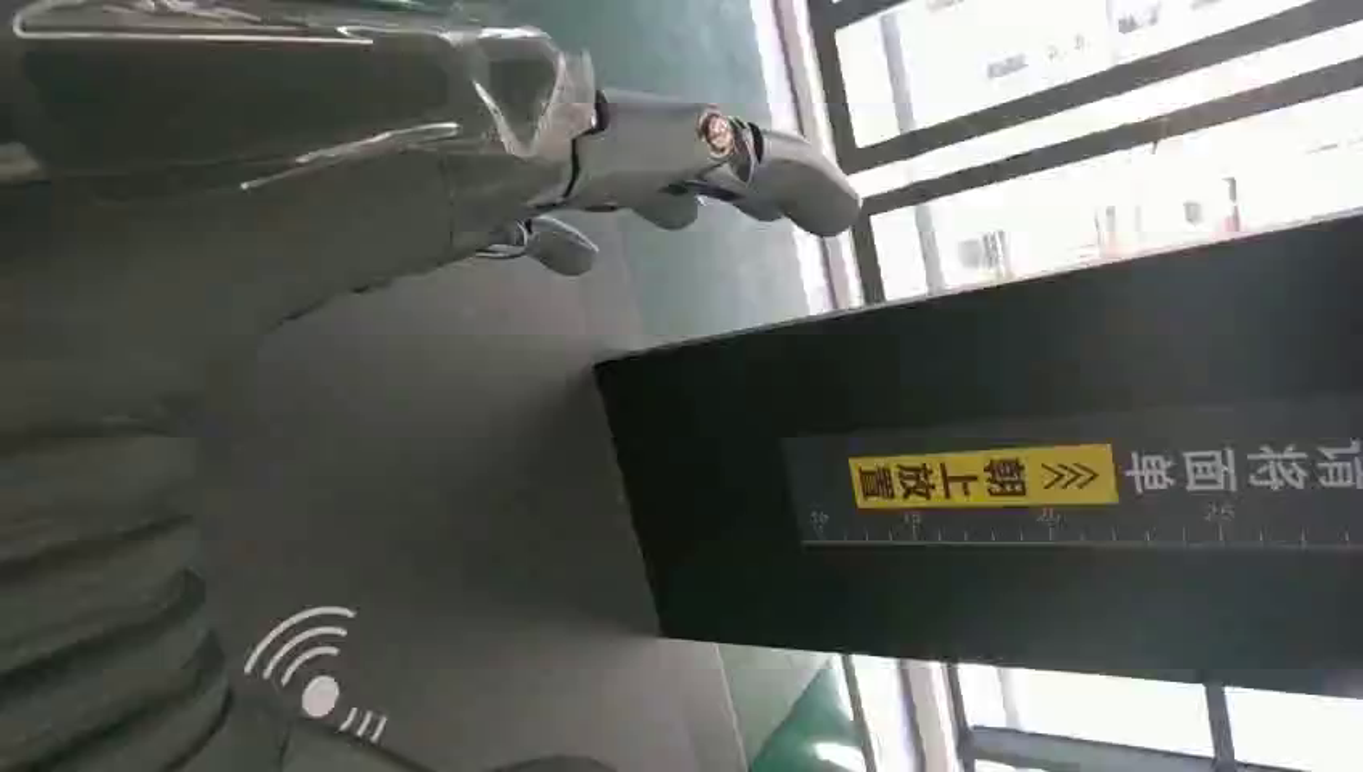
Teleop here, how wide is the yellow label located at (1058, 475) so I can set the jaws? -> Approximately 1.6 centimetres.
